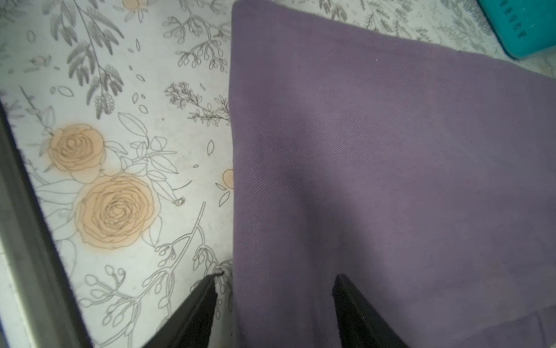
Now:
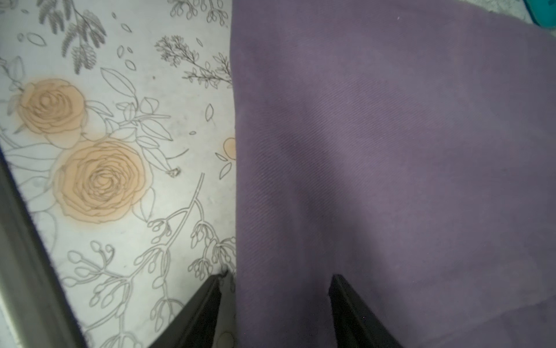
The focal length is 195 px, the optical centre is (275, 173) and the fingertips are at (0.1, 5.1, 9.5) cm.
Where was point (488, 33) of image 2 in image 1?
[458, 68]
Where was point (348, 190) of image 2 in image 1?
[334, 214]
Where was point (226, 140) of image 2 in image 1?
[225, 171]
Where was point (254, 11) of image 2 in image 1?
[250, 59]
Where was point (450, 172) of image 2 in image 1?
[427, 196]
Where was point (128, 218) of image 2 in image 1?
[138, 244]
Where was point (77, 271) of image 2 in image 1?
[92, 293]
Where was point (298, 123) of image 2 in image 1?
[288, 156]
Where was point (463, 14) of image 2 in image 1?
[434, 55]
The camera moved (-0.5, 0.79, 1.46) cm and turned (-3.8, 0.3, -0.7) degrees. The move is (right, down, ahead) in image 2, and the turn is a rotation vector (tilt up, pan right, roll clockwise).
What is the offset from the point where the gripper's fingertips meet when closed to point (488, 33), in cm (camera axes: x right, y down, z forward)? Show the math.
Match in image 1: (458, 68)
Lens distortion: small
With the camera's turn undone = (458, 68) rotated by (3.8, -0.3, 0.7) degrees = (465, 54)
Parallax in x = 465 − 488 = -23 px
Pixels from centre = 465 − 275 = 190 px
Depth = (focal length × move right − pixels from centre × move ahead) / parallax = (195 × (-0.5) − 190 × 1.46) / (-23) = (-97.5 − 277.4) / (-23) = -374.9 / (-23) = 16.3 cm
Right of the camera ≈ 17.8 cm
Down from the camera ≈ -11.0 cm
From the fingertips = (right, down, depth) − fingertips = (17.8, -11.0, 16.3) − (0.1, 5.1, 9.5) = (17.7, -16.1, 6.8) cm
Between the fingers? no
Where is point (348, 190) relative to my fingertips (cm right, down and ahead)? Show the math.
Match in image 1: (334, 214)
Lens distortion: small
With the camera's turn undone = (334, 214) rotated by (3.8, -0.3, 0.7) degrees = (332, 201)
Parallax in x = 332 − 348 = -16 px
Pixels from centre = 332 − 275 = 57 px
Depth = (focal length × move right − pixels from centre × move ahead) / parallax = (195 × (-0.5) − 57 × 1.46) / (-16) = (-97.5 − 83.22) / (-16) = -180.72 / (-16) = 11.3 cm
Right of the camera = (x − centre x) × depth / focal length = (348 − 275) × 11.3 / 195 = 4.2 cm
Down from the camera = (y − centre y) × depth / focal length = (190 − 173) × 11.3 / 195 = 1.0 cm
From the fingertips = (right, down, depth) − fingertips = (4.2, 1.0, 11.3) − (0.1, 5.1, 9.5) = (4.1, -4.1, 1.8) cm
Between the fingers? no
